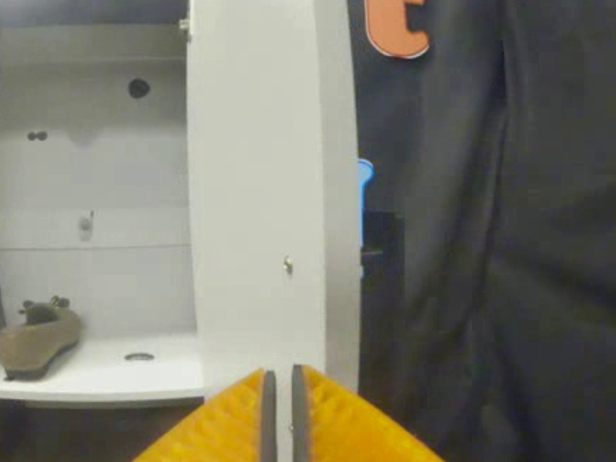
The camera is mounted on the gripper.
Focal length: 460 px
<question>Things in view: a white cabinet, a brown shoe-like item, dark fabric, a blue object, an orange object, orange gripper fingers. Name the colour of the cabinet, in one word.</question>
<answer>White</answer>
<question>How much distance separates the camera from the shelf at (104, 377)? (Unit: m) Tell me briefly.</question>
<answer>0.528m from the camera.</answer>
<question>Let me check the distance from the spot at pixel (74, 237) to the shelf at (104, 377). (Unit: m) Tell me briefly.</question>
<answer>Estimated: 0.313m.</answer>
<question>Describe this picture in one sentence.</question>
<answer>A gripper with orange fingers faces a white cabinet with a brown shoe-like item on its shelf, next to dark fabric with an orange and a blue object against it.</answer>
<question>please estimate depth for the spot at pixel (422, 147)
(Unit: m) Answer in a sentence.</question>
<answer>It's roughly 1.042m from the lens.</answer>
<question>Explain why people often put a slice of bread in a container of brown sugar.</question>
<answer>The bread gives off moisture that keeps the sugar soft.</answer>
